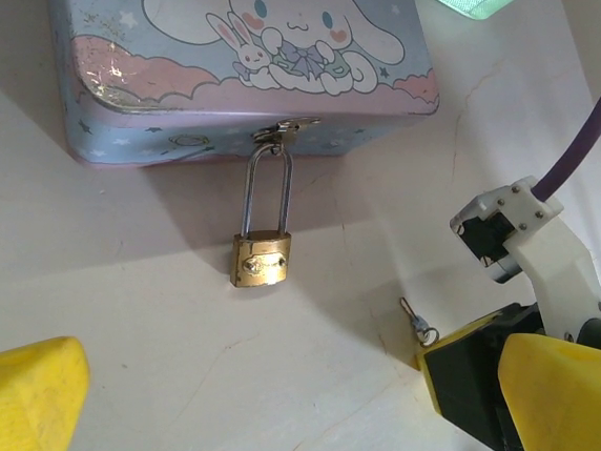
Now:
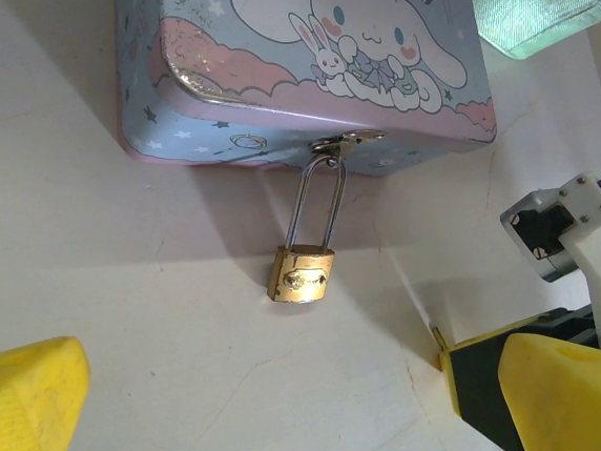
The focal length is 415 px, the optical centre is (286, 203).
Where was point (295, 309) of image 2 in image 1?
[259, 292]
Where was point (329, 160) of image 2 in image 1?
[273, 148]
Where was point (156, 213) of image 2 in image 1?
[112, 217]
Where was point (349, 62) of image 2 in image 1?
[274, 54]
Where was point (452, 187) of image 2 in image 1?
[415, 157]
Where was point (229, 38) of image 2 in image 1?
[144, 47]
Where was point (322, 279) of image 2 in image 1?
[281, 261]
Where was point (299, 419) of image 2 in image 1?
[273, 394]
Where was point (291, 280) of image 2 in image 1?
[250, 265]
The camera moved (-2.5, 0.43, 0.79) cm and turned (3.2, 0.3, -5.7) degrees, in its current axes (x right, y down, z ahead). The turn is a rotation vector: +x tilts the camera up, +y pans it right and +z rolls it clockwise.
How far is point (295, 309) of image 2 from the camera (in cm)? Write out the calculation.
Match in image 1: (259, 292)
Lens distortion: small
Without the rotation = (259, 292) rotated by (-3.2, -0.3, 5.7) degrees = (246, 313)
Disparity in x = 246 - 295 = -49 px
Pixels from centre = 246 - 286 = -40 px
Depth = (focal length × move right - pixels from centre × move ahead) / disparity = (415 × (-2.5) - (-40) × 0.79) / (-49) = (-1037.5 - (-31.6)) / (-49) = -1005.9 / (-49) = 20.5 cm
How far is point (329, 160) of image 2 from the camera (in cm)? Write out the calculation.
Match in image 1: (273, 148)
Lens distortion: small
Without the rotation = (273, 148) rotated by (-3.2, -0.3, 5.7) degrees = (275, 170)
Disparity in x = 275 - 329 = -54 px
Pixels from centre = 275 - 286 = -11 px
Depth = (focal length × move right - pixels from centre × move ahead) / disparity = (415 × (-2.5) - (-11) × 0.79) / (-54) = (-1037.5 - (-8.69)) / (-54) = -1028.81 / (-54) = 19.1 cm
